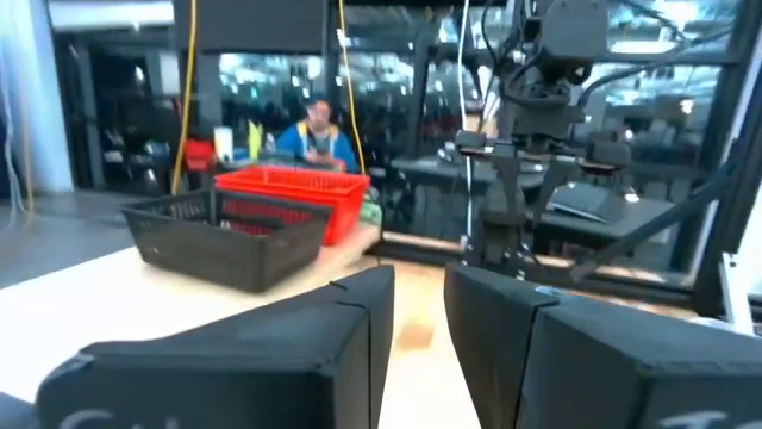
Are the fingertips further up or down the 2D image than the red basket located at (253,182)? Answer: down
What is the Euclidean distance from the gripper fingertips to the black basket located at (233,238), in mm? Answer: 211
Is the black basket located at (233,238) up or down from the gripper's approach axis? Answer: down
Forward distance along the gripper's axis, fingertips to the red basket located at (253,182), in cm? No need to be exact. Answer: 32
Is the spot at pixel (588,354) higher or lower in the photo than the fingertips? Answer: lower
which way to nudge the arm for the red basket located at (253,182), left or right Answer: left
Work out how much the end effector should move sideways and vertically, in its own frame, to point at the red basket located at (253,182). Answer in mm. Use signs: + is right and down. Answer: -158, 54
